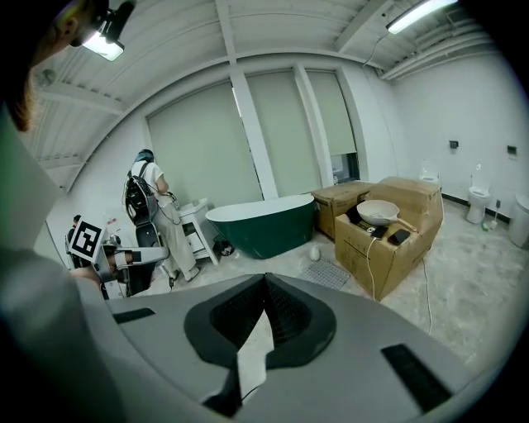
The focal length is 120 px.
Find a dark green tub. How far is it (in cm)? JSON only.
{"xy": [267, 228], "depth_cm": 122.1}
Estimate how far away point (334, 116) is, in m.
1.635
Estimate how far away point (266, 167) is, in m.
1.674
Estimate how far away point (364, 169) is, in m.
1.820
